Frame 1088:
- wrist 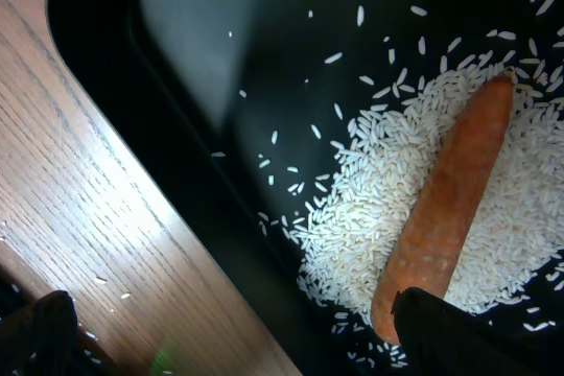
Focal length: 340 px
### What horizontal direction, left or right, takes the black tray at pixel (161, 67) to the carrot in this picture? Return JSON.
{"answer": "right"}

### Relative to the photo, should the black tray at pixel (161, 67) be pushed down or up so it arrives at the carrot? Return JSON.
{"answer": "down"}

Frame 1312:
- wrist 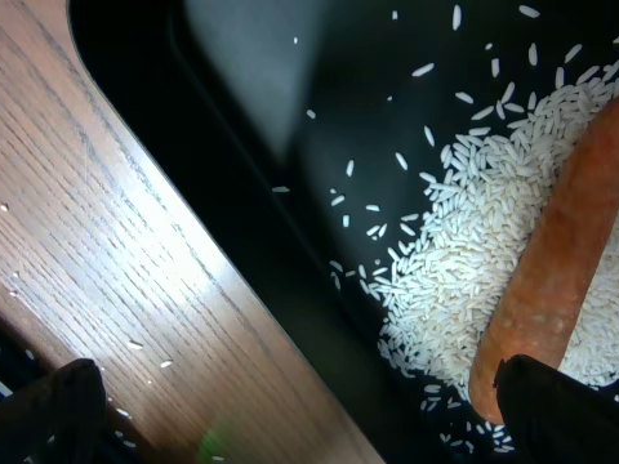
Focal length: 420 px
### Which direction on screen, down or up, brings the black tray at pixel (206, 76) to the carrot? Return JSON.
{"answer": "down"}

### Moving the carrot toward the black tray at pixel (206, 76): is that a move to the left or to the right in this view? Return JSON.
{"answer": "left"}

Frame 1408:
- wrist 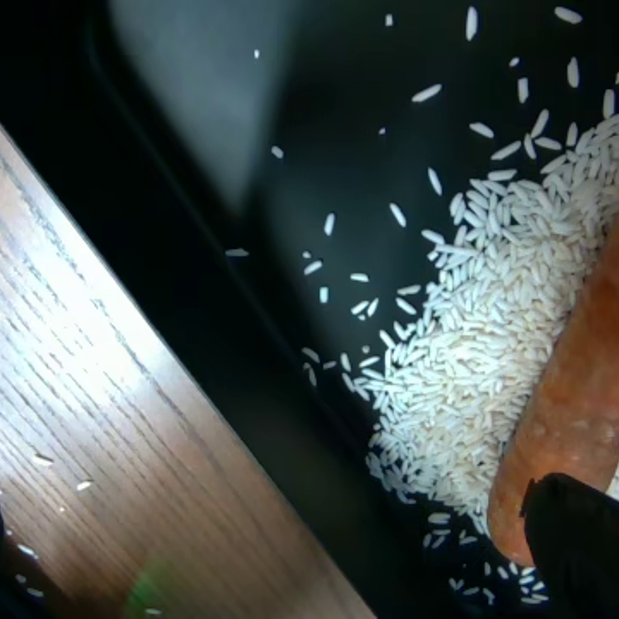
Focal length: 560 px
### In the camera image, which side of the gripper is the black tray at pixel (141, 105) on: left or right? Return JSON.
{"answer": "left"}

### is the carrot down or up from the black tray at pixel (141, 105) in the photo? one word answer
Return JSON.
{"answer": "down"}

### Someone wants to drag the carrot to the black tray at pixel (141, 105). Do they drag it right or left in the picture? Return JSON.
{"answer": "left"}

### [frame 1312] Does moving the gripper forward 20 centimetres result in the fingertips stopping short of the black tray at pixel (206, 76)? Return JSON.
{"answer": false}

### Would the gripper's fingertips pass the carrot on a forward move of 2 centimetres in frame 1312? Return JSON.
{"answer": false}

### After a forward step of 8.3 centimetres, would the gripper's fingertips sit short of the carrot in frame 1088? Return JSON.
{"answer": false}

